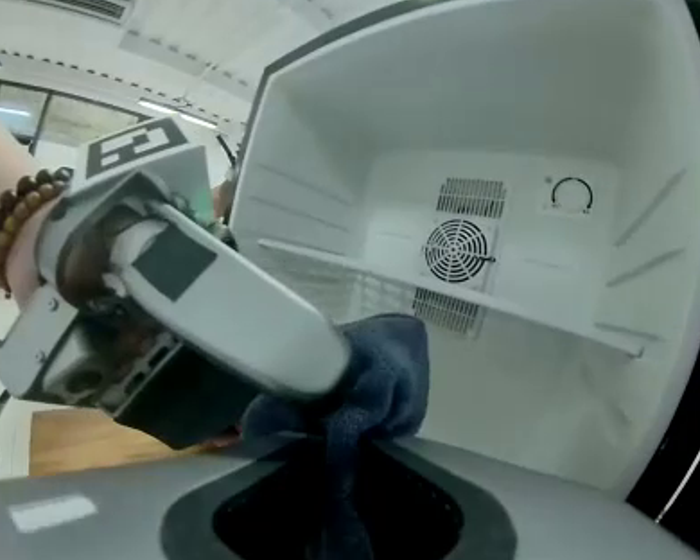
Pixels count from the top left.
The fan vent at (460,255) sits 31.9 centimeters from the camera.
The Euclidean distance from pixel (431,180) to the fan vent at (460,255) measures 12.2 centimeters.
In this photo, of pixel (587,192) and pixel (133,388), the one closer to the camera is pixel (133,388).
